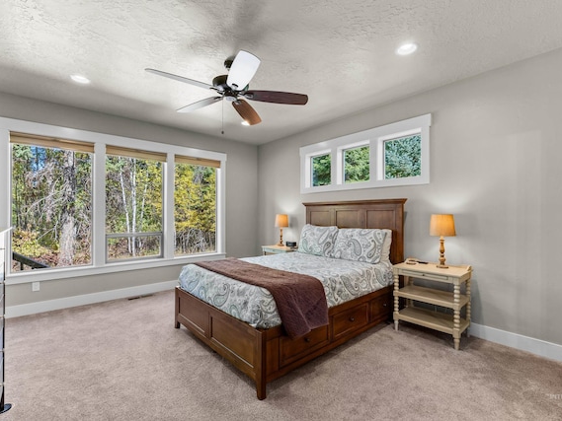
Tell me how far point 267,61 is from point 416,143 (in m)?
2.17

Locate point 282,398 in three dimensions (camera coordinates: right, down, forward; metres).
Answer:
(0.02, 1.35, 1.96)

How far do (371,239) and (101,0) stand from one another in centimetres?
337

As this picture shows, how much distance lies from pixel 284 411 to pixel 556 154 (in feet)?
10.5

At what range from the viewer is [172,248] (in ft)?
15.9

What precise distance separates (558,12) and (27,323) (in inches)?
235

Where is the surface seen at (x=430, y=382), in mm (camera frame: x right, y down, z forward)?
(1172, 1347, 2116)

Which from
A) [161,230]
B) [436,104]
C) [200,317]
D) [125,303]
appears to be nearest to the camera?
[200,317]

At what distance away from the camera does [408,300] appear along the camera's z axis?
337 centimetres

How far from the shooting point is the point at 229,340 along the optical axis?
92.4 inches

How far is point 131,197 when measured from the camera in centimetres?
458

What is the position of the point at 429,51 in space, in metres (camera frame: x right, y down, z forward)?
(1.38, -1.48, 2.51)

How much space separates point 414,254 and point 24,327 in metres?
4.70

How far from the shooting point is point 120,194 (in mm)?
4478

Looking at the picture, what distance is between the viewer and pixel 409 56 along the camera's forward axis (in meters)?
2.60

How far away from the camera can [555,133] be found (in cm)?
246

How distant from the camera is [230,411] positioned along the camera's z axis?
185cm

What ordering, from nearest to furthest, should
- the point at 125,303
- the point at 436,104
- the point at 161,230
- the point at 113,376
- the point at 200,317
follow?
the point at 113,376
the point at 200,317
the point at 436,104
the point at 125,303
the point at 161,230

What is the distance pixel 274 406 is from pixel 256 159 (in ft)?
16.0

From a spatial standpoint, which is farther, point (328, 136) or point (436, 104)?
point (328, 136)

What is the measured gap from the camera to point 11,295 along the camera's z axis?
3.55m

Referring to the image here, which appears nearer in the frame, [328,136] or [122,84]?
[122,84]

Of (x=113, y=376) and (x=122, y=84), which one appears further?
(x=122, y=84)
